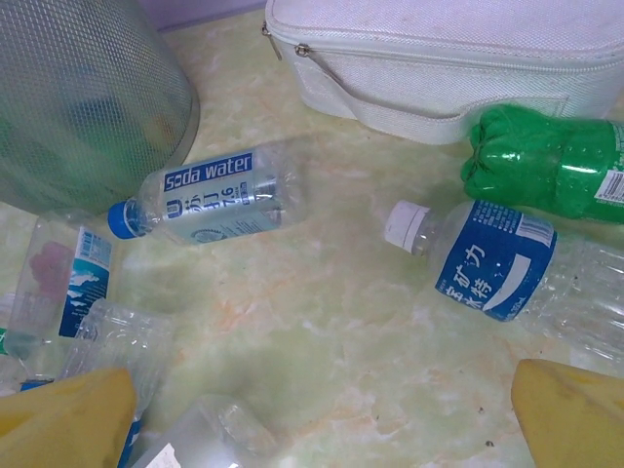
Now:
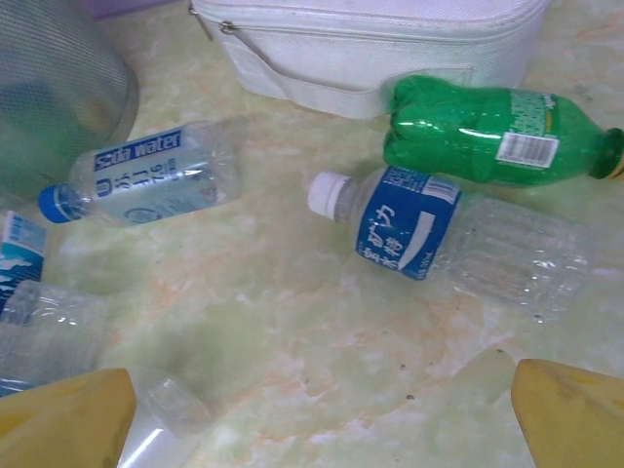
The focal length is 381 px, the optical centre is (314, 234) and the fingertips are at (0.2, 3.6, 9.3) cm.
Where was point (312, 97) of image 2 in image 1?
[386, 121]
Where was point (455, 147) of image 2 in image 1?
[549, 183]
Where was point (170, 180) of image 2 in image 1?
[240, 204]
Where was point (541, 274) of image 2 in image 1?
out of view
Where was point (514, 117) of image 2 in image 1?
[618, 154]
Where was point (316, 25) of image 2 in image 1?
[399, 51]
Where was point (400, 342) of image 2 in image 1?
[478, 383]
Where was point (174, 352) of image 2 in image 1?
[238, 377]
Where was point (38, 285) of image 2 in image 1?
[110, 305]
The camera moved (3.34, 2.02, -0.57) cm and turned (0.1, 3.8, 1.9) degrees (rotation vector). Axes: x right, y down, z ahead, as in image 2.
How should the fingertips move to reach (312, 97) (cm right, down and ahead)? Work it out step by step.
Match in image 1: (386, 121)
Lens distortion: small
Without the rotation = (386, 121) rotated by (-0.1, -3.8, -1.9) degrees = (356, 121)
Parallax in x = 356 - 312 = 44 px
Pixels from centre = 356 - 314 = 42 px
Depth = (focal length × move right - pixels from centre × move ahead) / parallax = (381 × 3.34 - 42 × (-0.57)) / 44 = (1272.54 - (-23.94)) / 44 = 1296.48 / 44 = 29.5 cm
Right of the camera = (x - centre x) × depth / focal length = (312 - 314) × 29.5 / 381 = -0.2 cm
Down from the camera = (y - centre y) × depth / focal length = (97 - 234) × 29.5 / 381 = -10.6 cm
Offset = (right, down, depth) - fingertips = (-0.2, -10.6, 29.5) - (0.2, 3.6, 9.3) = (-0.4, -14.2, 20.2) cm
Between the fingers? no
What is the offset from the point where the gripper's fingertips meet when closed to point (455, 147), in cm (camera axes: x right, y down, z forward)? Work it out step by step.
Match in image 1: (549, 183)
Lens distortion: small
Without the rotation = (549, 183) rotated by (-0.1, -3.8, -1.9) degrees = (514, 178)
Parallax in x = 514 - 455 = 59 px
Pixels from centre = 514 - 314 = 200 px
Depth = (focal length × move right - pixels from centre × move ahead) / parallax = (381 × 3.34 - 200 × (-0.57)) / 59 = (1272.54 - (-114)) / 59 = 1386.54 / 59 = 23.5 cm
Right of the camera = (x - centre x) × depth / focal length = (455 - 314) × 23.5 / 381 = 8.7 cm
Down from the camera = (y - centre y) × depth / focal length = (147 - 234) × 23.5 / 381 = -5.4 cm
Offset = (right, down, depth) - fingertips = (8.7, -5.4, 23.5) - (0.2, 3.6, 9.3) = (8.5, -9.0, 14.2) cm
Between the fingers? no
